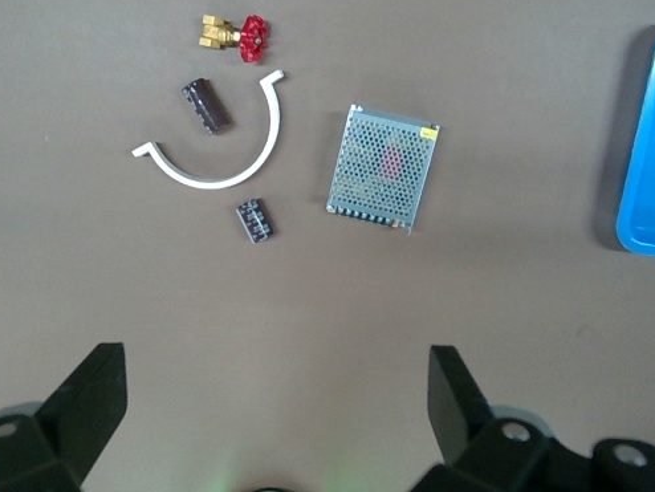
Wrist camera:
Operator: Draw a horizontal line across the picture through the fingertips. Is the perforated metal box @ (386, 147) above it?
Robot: yes
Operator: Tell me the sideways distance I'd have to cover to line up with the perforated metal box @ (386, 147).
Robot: right by 9.6 centimeters
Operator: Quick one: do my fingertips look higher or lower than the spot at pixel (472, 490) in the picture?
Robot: higher
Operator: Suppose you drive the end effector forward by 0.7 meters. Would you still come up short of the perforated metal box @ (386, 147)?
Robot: no
